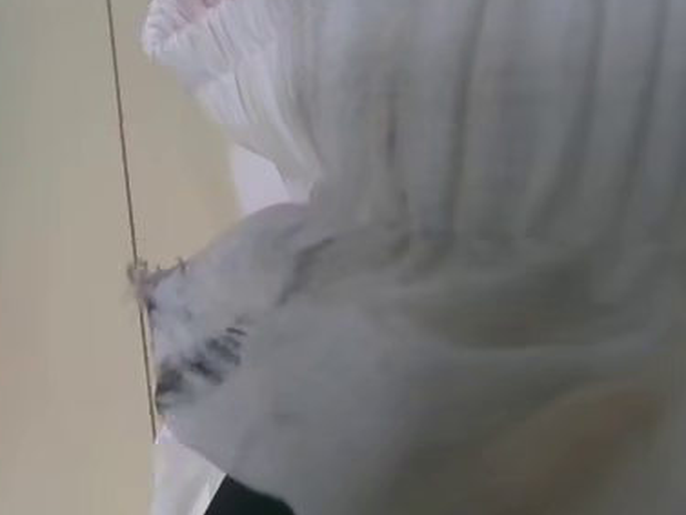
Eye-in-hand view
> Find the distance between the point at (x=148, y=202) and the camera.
33.1 centimetres
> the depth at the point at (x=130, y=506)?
28.5 centimetres
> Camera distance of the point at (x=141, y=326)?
31.2 centimetres
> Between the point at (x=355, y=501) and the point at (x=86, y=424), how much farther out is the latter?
22.3 centimetres
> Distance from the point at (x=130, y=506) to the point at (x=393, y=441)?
21.8 centimetres
